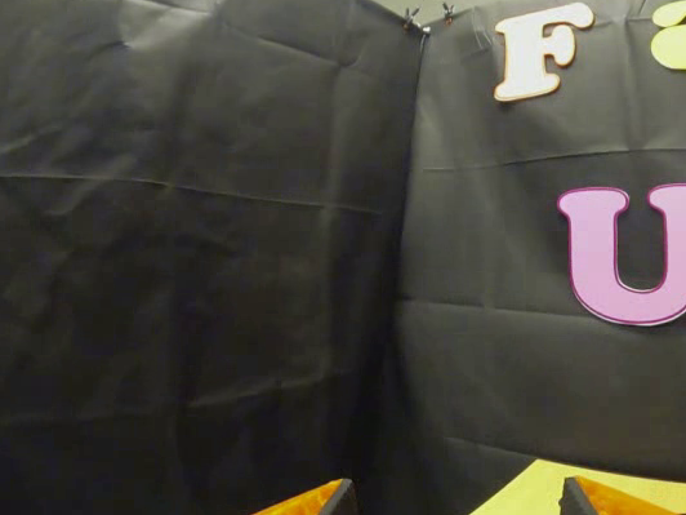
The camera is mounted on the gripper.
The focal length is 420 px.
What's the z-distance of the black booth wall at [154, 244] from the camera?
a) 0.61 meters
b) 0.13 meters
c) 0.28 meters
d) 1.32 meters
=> a
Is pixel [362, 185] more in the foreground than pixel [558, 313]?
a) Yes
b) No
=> b
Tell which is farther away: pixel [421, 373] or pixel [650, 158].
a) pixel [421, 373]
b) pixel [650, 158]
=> a
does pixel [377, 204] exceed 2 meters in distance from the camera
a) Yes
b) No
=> b
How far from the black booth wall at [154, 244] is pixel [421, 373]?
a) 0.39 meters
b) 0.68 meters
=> b
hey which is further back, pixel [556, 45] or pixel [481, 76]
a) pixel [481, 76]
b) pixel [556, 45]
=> a
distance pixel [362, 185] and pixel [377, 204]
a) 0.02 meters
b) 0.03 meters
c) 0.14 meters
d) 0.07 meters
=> d
